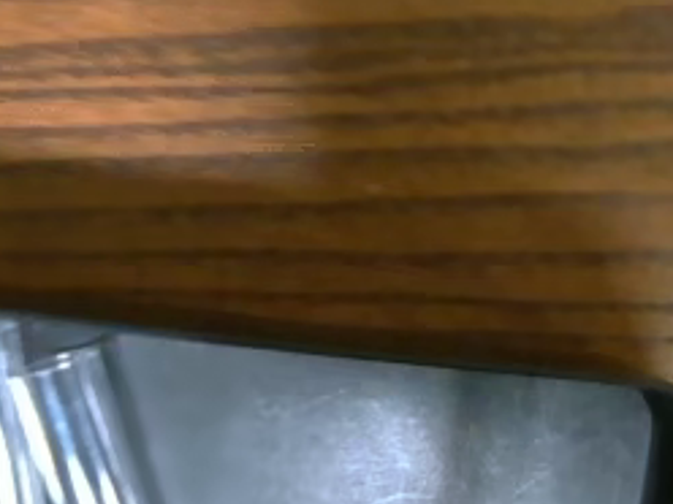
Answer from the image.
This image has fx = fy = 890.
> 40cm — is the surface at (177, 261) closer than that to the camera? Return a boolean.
True
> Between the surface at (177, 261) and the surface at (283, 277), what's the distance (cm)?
Roughly 2.1cm.
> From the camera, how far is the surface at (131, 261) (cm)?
Roughly 18.0cm.
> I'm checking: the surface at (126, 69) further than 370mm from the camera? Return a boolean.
False
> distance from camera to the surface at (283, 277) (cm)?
Roughly 17.5cm.
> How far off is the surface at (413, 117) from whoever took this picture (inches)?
Roughly 6.6in.
